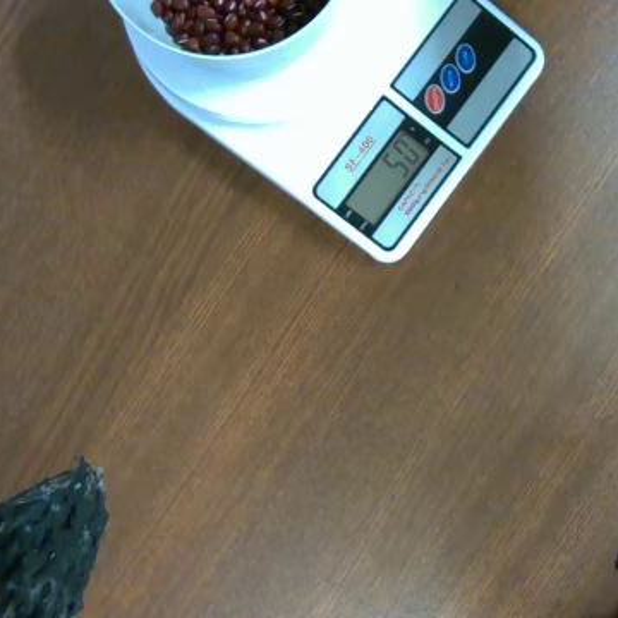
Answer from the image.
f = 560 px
Does the red button at 435,95 appear on the left or right relative to the tool tip?
(a) right (b) left
Answer:
a
Could you estimate how far the scale at 363,126 is from the camera?
(a) 17.8 cm (b) 30.7 cm
Answer:
b
to point at the scale at 363,126 how must the gripper move in left right and up down
(a) left by 0.6 cm, then down by 2.8 cm (b) left by 0.6 cm, then up by 2.8 cm
Answer:
b
how far is the red button at 435,95 in front of gripper along the direction its pointing
(a) 26.0 cm (b) 38.0 cm
Answer:
a
How far above or below the gripper's pointing line is the red button at 435,95 in the wrist camera image?
(a) down by 4.3 cm (b) up by 4.3 cm
Answer:
b
